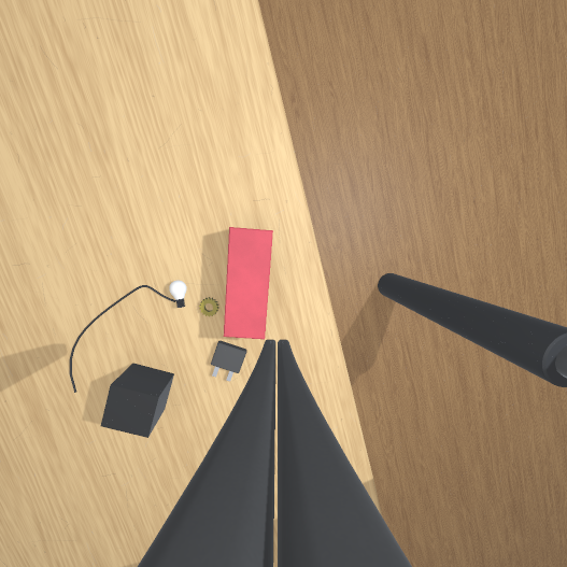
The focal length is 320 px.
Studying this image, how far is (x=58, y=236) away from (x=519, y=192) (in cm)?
140.9

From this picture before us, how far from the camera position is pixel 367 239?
46.49 inches

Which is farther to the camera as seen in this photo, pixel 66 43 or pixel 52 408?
pixel 52 408

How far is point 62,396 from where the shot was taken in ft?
1.554

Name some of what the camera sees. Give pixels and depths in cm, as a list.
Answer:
- bulb (179, 292): 43.7 cm
- plug (228, 358): 46.4 cm
- block (247, 282): 40.0 cm
- gear (209, 311): 45.9 cm

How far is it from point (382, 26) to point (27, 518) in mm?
1535

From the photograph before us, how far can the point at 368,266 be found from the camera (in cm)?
119.6

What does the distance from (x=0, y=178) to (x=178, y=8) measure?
12.48 inches

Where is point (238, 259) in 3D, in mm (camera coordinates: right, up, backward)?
(-56, 29, -395)

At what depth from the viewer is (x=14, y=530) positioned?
503mm

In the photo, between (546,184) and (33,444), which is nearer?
(33,444)

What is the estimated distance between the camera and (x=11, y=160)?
0.422 meters

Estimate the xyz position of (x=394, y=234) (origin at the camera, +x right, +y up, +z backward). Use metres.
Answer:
(0.405, 0.181, -1.183)

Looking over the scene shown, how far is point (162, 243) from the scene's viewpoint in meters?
0.448

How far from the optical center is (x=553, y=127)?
1.156 meters

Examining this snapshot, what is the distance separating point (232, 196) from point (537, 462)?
1.719 metres

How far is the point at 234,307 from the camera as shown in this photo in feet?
1.326

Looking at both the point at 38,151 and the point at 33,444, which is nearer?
the point at 38,151
